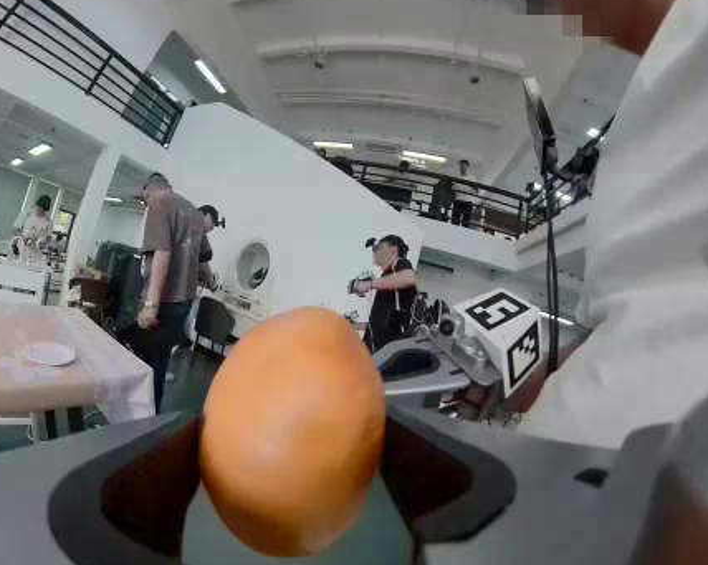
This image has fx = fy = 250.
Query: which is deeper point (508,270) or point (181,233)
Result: point (508,270)
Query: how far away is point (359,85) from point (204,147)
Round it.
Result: 4.1 m
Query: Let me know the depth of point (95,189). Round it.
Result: 2.1 m
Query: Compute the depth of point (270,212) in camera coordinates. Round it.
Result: 2.8 m
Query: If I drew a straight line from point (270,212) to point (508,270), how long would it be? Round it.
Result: 3.9 m
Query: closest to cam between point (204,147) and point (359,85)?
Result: point (204,147)
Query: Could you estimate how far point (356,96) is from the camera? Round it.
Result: 5.4 m
